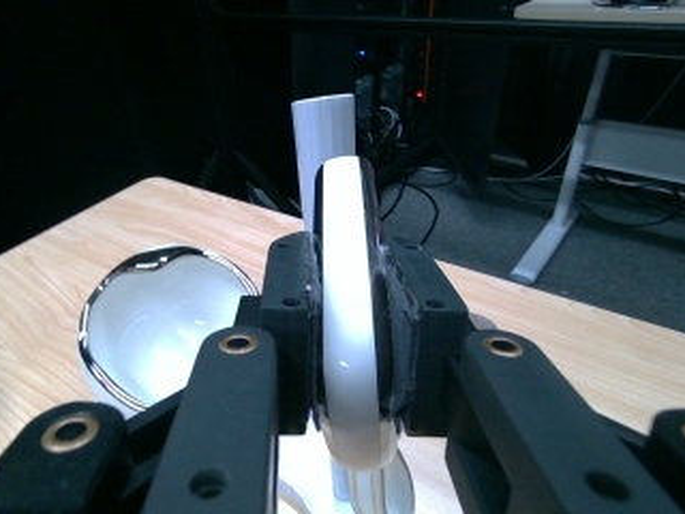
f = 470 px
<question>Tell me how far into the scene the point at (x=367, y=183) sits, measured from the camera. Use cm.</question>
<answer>12.4 cm.</answer>
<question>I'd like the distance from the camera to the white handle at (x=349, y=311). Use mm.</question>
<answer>89 mm.</answer>
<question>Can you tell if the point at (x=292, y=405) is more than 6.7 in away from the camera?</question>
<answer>No.</answer>
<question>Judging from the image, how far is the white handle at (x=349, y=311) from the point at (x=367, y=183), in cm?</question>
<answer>4.7 cm.</answer>
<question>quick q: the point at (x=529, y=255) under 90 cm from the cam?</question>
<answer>No.</answer>
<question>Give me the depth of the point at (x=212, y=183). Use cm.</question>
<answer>159.2 cm.</answer>
